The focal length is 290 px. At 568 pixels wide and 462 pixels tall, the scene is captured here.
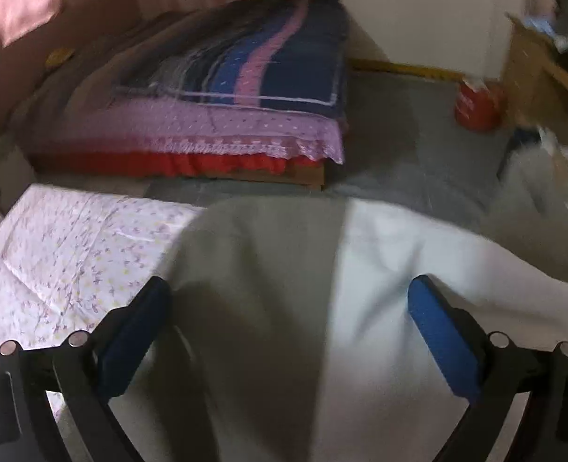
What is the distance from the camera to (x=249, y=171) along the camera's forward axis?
112.0cm

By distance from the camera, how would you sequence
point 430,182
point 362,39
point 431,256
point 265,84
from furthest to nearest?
point 362,39
point 430,182
point 265,84
point 431,256

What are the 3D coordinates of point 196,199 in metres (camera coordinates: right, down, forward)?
(-0.371, -0.128, 1.185)

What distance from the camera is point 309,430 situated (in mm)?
98

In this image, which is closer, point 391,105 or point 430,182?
point 430,182

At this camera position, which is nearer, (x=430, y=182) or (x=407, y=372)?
(x=407, y=372)

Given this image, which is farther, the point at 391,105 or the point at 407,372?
the point at 391,105

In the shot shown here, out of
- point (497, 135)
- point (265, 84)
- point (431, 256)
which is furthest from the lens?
point (497, 135)

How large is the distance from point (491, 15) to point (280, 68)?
1.86m

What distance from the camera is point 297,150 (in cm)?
98.4

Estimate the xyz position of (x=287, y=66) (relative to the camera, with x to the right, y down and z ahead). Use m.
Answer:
(0.011, -0.532, 0.834)

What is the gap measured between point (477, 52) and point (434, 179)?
4.542 ft

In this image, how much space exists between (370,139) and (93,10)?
2.76m

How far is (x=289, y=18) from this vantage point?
1.29 meters

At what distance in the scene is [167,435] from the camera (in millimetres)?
95

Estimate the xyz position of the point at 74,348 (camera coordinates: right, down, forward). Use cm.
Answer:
(-5.8, 3.5, 6.1)

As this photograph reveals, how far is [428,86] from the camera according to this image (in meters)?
1.74

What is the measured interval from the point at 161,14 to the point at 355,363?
10.839 ft

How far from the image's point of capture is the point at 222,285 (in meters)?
0.13

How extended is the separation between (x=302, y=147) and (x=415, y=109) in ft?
3.44

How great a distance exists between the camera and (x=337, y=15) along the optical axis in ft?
4.32

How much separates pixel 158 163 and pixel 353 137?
96.1 cm

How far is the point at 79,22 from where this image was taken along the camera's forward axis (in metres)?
1.58
